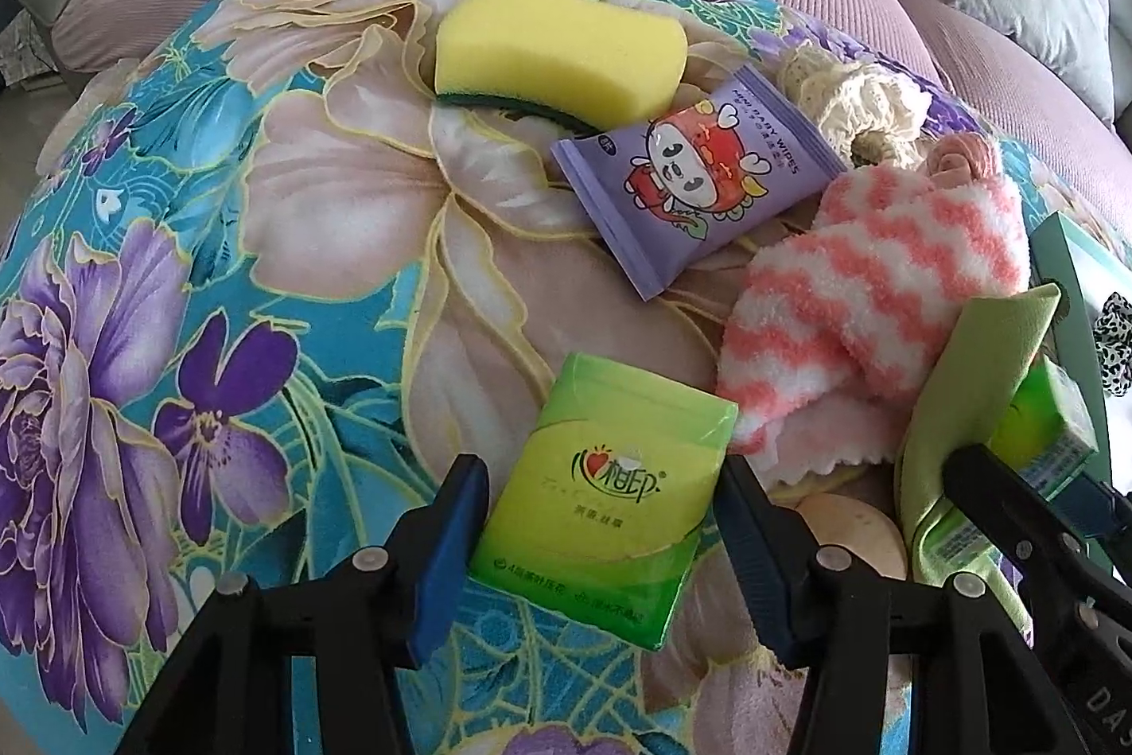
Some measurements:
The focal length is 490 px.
In which horizontal direction must the pink-and-white fuzzy sock be translated to be centred in the frame?
Left.

relative to the pink-and-white fuzzy sock, is the flat green tissue pack left or right in the picture?
Left.

Is the flat green tissue pack wider than 0.76 inches in width? True or false?
True.

